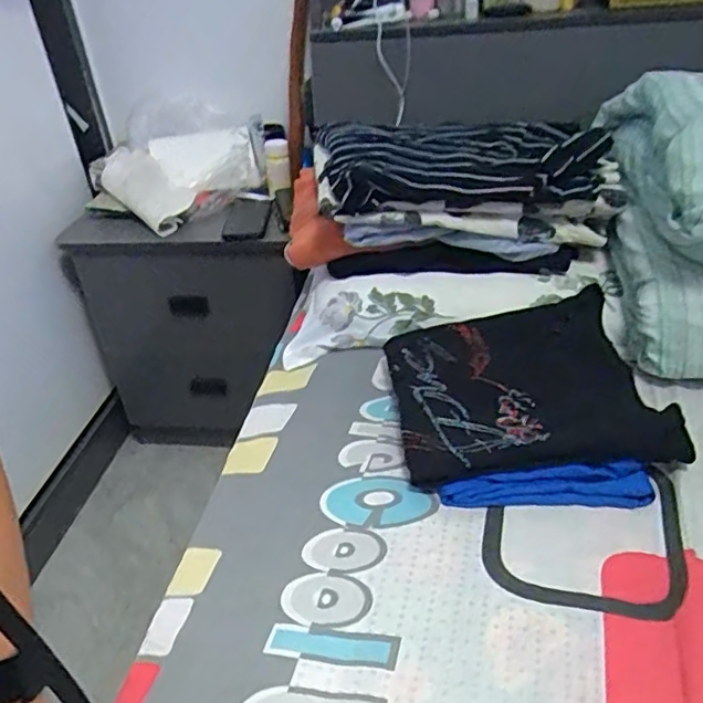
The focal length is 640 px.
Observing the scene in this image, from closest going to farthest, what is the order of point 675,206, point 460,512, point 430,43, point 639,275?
point 460,512
point 675,206
point 639,275
point 430,43

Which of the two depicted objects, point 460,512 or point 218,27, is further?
point 218,27

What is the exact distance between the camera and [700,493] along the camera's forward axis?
64.3cm

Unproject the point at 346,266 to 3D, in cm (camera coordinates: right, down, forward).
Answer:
(-0.7, -12.4, 94.7)

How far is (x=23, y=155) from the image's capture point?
129.8 cm

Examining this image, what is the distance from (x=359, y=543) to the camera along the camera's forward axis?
0.62m

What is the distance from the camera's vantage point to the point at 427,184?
833 mm

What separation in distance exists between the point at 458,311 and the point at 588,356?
19.2 cm

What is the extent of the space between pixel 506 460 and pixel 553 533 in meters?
0.08

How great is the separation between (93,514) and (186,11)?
114.5 cm

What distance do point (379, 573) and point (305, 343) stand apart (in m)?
0.41

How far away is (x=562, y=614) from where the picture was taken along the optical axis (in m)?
0.54

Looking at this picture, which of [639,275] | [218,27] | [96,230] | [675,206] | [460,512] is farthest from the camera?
[218,27]

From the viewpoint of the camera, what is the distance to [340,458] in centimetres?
71.5

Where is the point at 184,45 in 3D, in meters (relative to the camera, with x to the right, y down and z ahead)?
(-0.391, -0.713, 1.501)

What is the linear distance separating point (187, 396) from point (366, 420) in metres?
0.79

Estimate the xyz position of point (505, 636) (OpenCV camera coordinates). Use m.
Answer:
(0.126, 0.233, 0.527)

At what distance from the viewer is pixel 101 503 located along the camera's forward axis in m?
1.37

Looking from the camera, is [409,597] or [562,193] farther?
[562,193]

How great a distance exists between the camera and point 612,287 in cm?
87.6

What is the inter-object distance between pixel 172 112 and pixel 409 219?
907 mm

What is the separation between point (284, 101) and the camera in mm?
1361

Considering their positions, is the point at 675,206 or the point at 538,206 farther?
the point at 538,206
